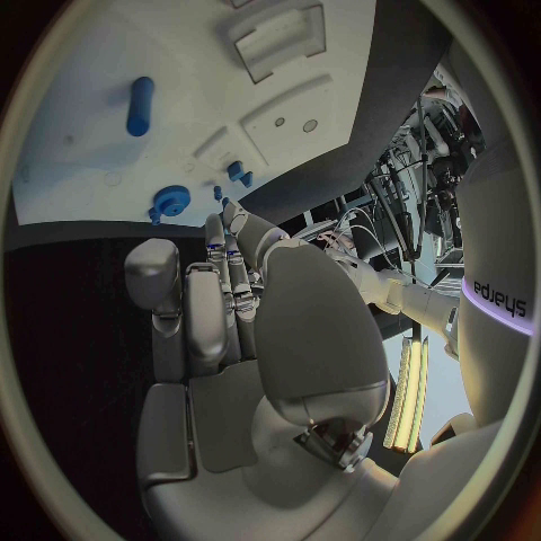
Taking depth into account, pixel [302, 183] and the blue gear at [171, 203] are thirty-two centimetres apart.
Pixel [389, 280] and pixel [363, 249] are one hundred seven centimetres apart.
The camera depth at the blue gear at [171, 203] is twenty centimetres.
In camera coordinates, pixel [363, 249] has a depth of one hundred twenty-seven centimetres.
In camera coordinates, pixel [389, 280] has a depth of thirty-seven centimetres.
Of pixel [201, 126] and pixel [177, 168], the more remote from the camera is pixel [177, 168].
